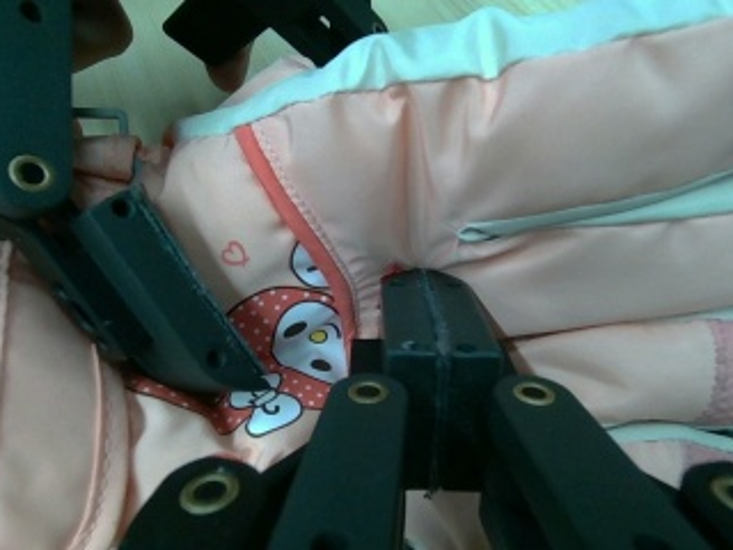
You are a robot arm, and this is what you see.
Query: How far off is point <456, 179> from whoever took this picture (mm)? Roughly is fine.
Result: Point <456, 179> has a depth from the camera of 110 mm.
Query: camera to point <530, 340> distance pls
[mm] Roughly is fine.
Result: Along the camera's viewing axis, point <530, 340> is 109 mm out.
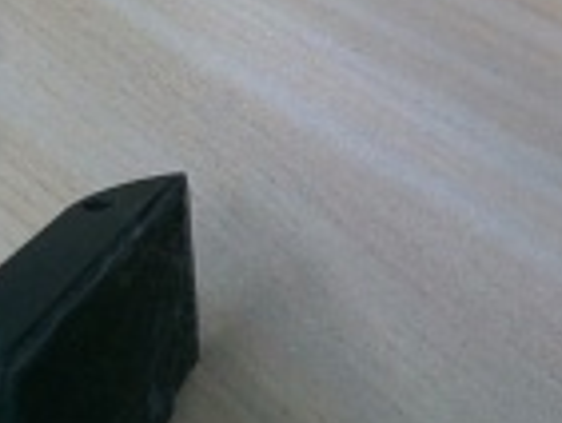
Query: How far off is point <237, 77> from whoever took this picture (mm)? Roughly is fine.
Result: Point <237, 77> has a depth from the camera of 125 mm.
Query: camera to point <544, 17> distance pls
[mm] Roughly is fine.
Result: Along the camera's viewing axis, point <544, 17> is 121 mm out.
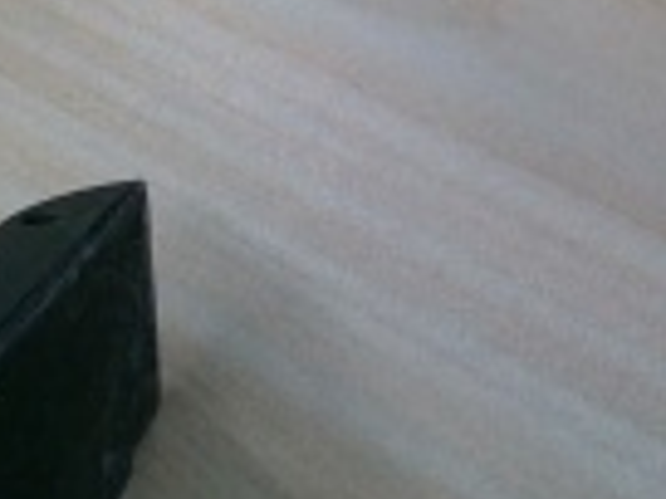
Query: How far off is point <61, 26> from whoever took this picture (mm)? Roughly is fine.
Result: Point <61, 26> has a depth from the camera of 128 mm.
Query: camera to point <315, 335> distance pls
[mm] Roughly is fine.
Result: Along the camera's viewing axis, point <315, 335> is 109 mm out.
